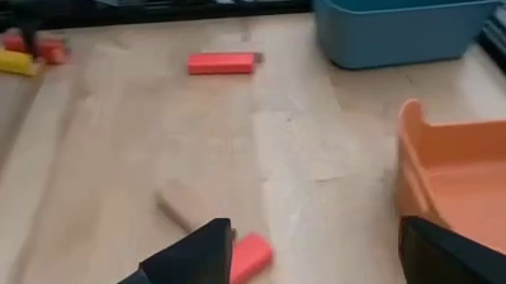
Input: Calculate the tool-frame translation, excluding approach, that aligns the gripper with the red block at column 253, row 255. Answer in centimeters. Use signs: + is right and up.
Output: [-3.0, -11.1]
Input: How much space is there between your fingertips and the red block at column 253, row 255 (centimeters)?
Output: 19.8
